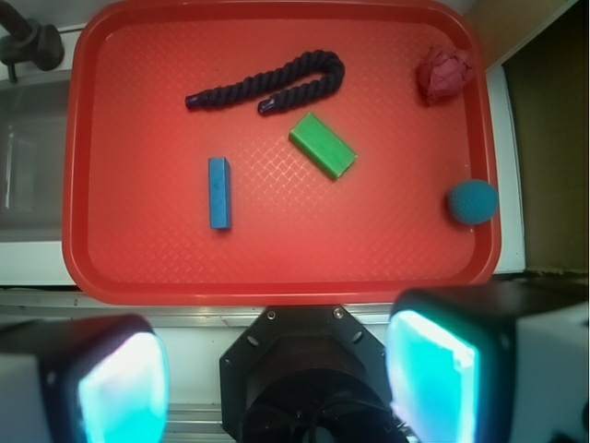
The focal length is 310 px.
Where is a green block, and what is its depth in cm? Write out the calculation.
Location: (323, 144)
Edges: (298, 124), (347, 169)
Size in pixels = sqrt((347 - 298)^2 + (169 - 124)^2) = 67 px
Actual size ≈ 6.1 cm
Distance from the camera = focal length * actual size / size in pixels = 310 * 6.1 / 67 = 28.2 cm
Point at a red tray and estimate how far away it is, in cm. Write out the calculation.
Location: (277, 278)
Edges: (66, 152), (493, 152)
Size in pixels = 493 - 66 = 427 px
Actual size ≈ 40.8 cm
Distance from the camera = focal length * actual size / size in pixels = 310 * 40.8 / 427 = 29.6 cm
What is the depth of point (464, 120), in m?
0.297
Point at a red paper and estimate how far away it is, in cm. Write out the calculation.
Location: (444, 75)
Edges: (418, 80), (472, 62)
Size in pixels = sqrt((472 - 418)^2 + (80 - 62)^2) = 57 px
Actual size ≈ 4.9 cm
Distance from the camera = focal length * actual size / size in pixels = 310 * 4.9 / 57 = 26.6 cm
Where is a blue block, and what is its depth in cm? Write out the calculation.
Location: (219, 193)
Edges: (219, 158), (220, 229)
Size in pixels = sqrt((220 - 219)^2 + (229 - 158)^2) = 71 px
Actual size ≈ 6.3 cm
Distance from the camera = focal length * actual size / size in pixels = 310 * 6.3 / 71 = 27.5 cm
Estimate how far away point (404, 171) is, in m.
0.292
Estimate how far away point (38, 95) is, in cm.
29.6
